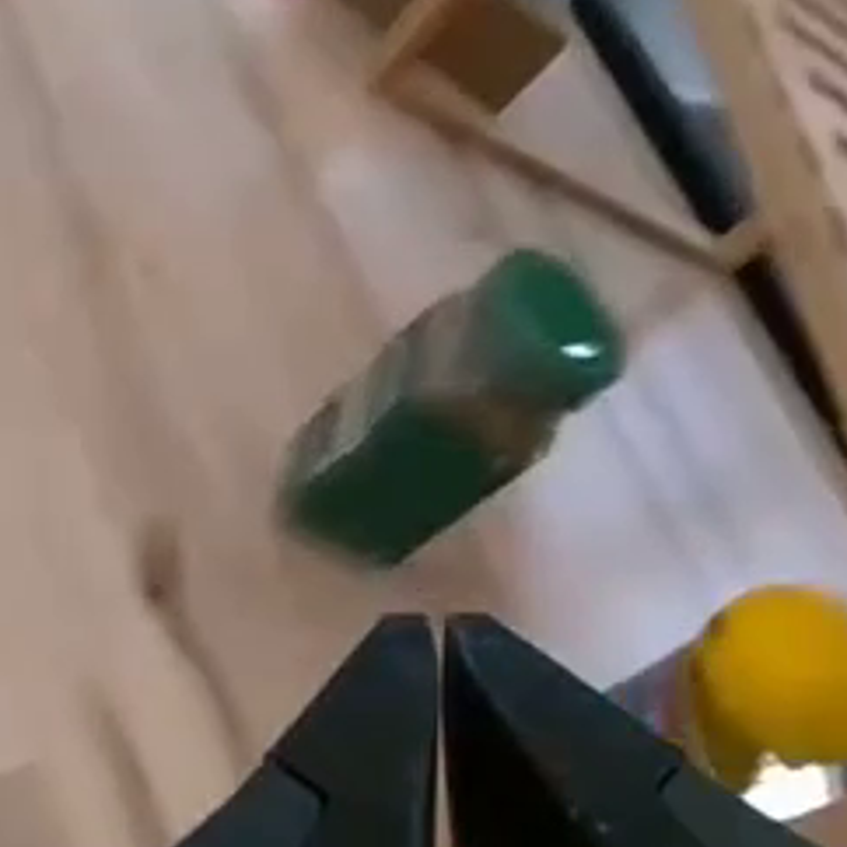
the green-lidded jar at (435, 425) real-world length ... 4.3in.
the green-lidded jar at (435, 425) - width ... 2.0in.
